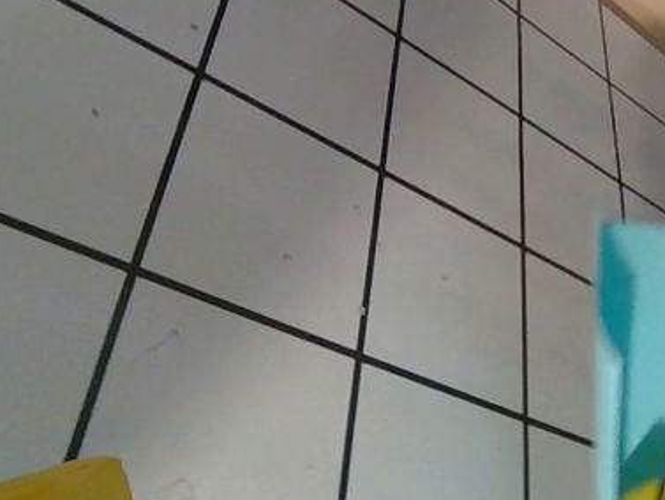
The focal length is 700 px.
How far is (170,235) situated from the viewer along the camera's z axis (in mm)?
270

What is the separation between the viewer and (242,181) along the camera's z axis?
11.76 inches

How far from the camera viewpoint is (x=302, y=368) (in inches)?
10.98

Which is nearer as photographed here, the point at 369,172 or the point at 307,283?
the point at 307,283

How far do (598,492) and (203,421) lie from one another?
214mm

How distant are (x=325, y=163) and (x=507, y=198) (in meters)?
0.125

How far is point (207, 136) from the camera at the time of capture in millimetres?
297

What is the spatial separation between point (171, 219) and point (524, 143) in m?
0.248

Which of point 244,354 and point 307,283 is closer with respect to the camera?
point 244,354

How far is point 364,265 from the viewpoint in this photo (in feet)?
1.042

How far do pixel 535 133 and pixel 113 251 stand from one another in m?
0.291

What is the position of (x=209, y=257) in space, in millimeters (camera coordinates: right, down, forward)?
(-48, 3, 276)

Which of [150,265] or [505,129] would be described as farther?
[505,129]

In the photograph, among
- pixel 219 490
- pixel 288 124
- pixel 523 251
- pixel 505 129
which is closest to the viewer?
pixel 219 490

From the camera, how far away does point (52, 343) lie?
23.1cm

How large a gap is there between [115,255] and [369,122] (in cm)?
15.6

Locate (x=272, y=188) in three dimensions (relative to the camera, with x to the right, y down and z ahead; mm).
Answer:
(-26, -27, 306)

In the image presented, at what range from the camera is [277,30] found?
0.346 metres

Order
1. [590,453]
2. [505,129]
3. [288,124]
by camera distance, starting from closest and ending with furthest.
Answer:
[288,124] < [590,453] < [505,129]

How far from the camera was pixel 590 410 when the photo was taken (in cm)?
36.6

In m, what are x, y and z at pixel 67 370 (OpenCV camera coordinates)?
(-0.085, 0.038, 0.231)

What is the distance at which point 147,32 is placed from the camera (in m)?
0.302

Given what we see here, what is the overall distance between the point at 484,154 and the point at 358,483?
21.1 centimetres
